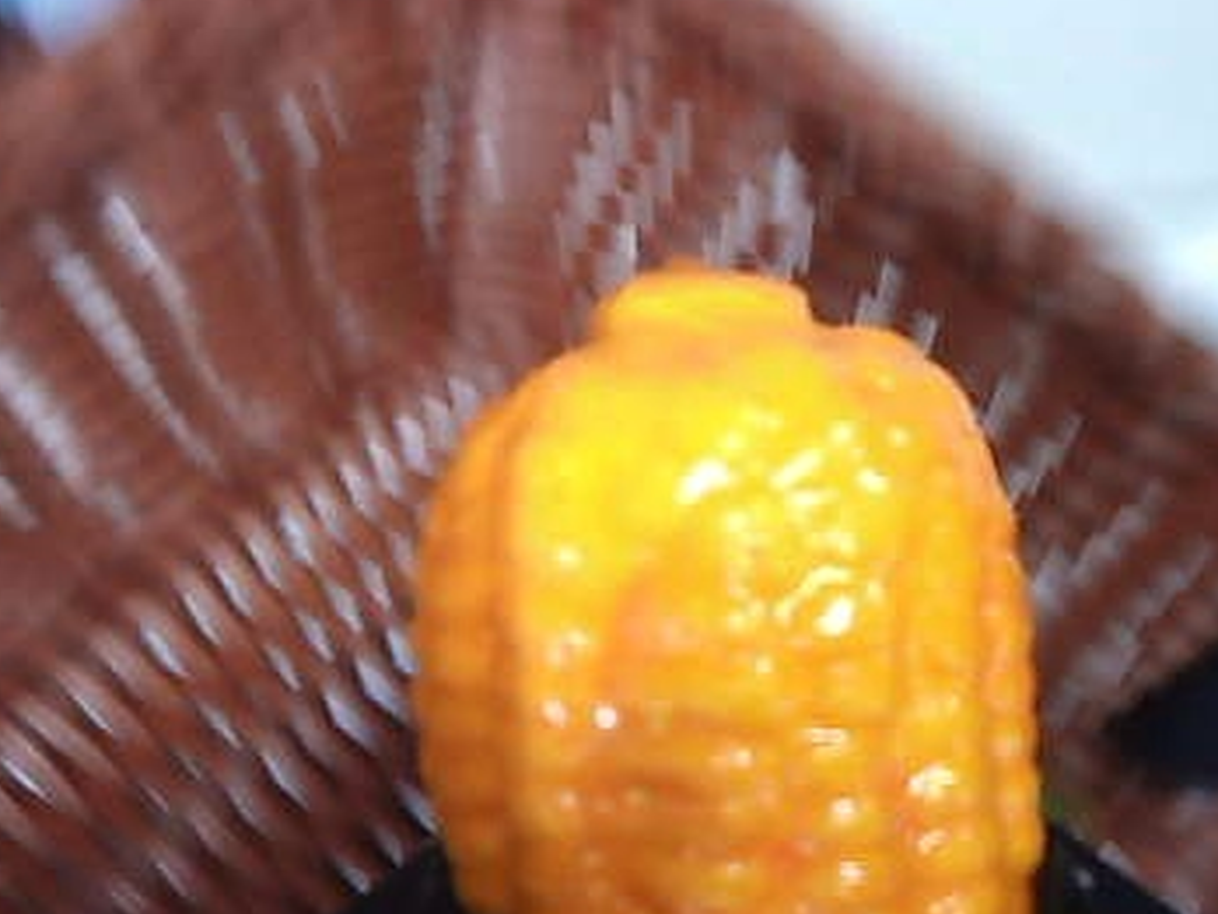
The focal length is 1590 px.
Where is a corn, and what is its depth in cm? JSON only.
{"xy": [722, 621], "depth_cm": 10.7}
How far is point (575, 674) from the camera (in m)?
0.109
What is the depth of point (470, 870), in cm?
11.7
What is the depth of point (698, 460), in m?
0.109
